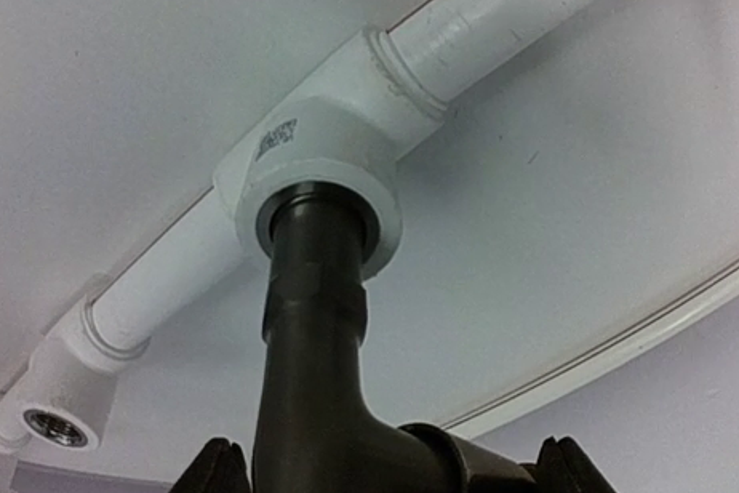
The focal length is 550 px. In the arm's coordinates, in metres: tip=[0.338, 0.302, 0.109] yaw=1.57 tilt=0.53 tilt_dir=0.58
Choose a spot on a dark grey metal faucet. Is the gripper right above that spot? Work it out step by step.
Dark grey metal faucet: at (315, 316)
Spot straight below the gripper: (347, 245)
Offset right in the picture: about -0.011 m
Offset up in the picture: about 0.018 m, after correcting for the viewing angle (in raw pixels, the point is below the landing spot)
Picture right, in the arm's axes = (cos(yaw), sin(yaw)) = (cos(1.57), sin(1.57)) = (0.001, 1.000)
Picture up, in the arm's axes = (-sin(yaw), cos(yaw)) = (-1.000, 0.001)
Move = offset right * picture right + offset up * picture up = -0.011 * (0.001, 1.000) + 0.018 * (-1.000, 0.001) = (-0.018, -0.011) m
Goal = tip + move = (0.338, 0.302) + (-0.018, -0.011) = (0.320, 0.291) m
Length of the move = sqrt((-0.018)^2 + (-0.011)^2) = 0.021 m
Lined up (within 0.02 m)? 0.021 >= 0.02, so no
